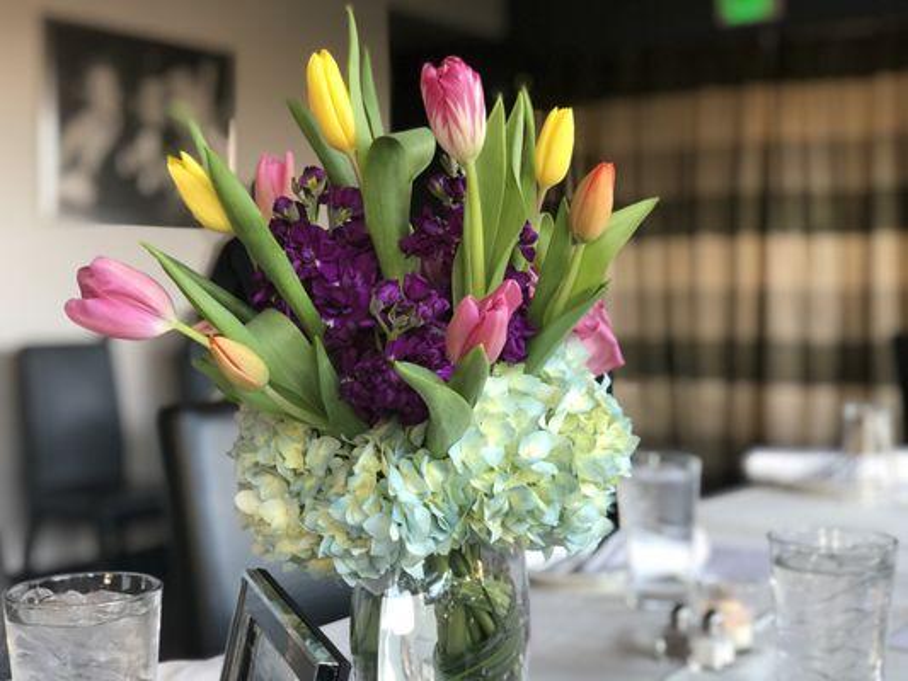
dist the spot at pixel 559,375 to the blue hydrangea at 445,497 (metres)? Leave out the unit.
0.13
How far is the purple flower cluster at 382,302 located from the glass of ice water at 660,525 (metres)? Leave out the unit.
0.67
Not the pixel distance, the real one: how far is the spot at pixel 356,458 from the salt shaker at 711,644 (metres)? Leave out the unit.
0.52
What's the distance to the purple flower cluster at 382,302 from the camera position (metres)? Leave out the unit.
1.28
depth of the spot at pixel 559,375
(Unit: metres) Leave out the unit.
1.33
Report the depth value at the glass of ice water at 660,525. (Unit: metres) Leave out the unit.
1.87
Where along the depth axis is the salt shaker at 711,644, counting from the camera (metres)? Leave out the unit.
1.67
